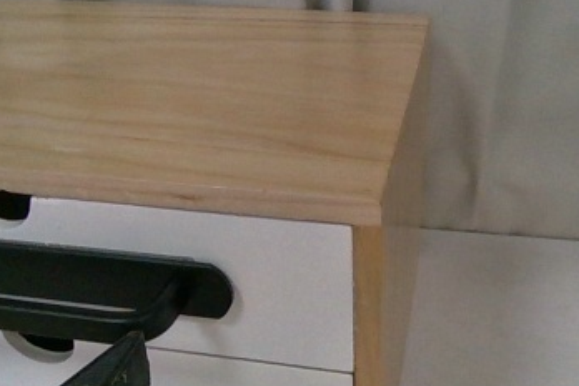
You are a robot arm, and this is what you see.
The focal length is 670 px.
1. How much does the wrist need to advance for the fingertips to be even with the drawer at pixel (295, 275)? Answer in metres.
About 0.15 meters, forward only.
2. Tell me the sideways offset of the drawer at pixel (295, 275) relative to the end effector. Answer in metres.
Should be 0.03 meters to the left.
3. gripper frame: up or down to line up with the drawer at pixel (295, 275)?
Go down.
